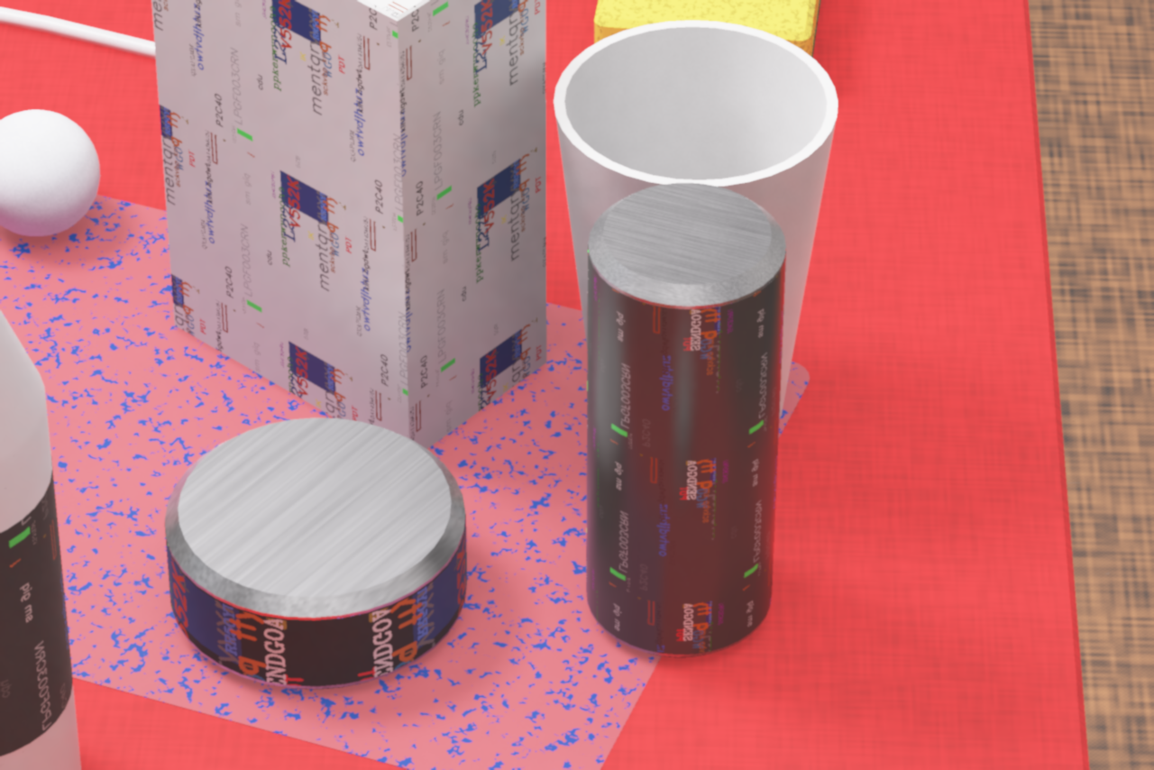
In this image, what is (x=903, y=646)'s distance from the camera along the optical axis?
1.25 meters

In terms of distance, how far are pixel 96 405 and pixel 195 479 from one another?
91 millimetres

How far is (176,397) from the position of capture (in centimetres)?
133.2

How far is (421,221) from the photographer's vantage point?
4.128 ft

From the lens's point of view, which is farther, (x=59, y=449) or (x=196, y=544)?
(x=59, y=449)

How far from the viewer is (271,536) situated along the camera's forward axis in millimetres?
1230

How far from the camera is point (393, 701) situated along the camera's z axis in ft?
4.03

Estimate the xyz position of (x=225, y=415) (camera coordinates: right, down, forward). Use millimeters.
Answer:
(-106, 9, 1326)

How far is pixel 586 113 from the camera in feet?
4.21

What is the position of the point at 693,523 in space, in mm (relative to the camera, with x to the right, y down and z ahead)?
(32, 38, 1206)

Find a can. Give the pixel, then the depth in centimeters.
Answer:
(682, 417), 118.2 centimeters

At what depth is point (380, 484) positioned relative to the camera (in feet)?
4.09

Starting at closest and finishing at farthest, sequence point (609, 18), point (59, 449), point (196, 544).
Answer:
point (196, 544) < point (59, 449) < point (609, 18)

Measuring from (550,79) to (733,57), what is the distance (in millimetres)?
178

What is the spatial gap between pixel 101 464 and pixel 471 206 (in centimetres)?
13.8

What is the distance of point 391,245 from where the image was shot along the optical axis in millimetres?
1260

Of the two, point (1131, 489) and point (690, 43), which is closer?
point (690, 43)

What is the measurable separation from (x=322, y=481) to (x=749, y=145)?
0.549 ft
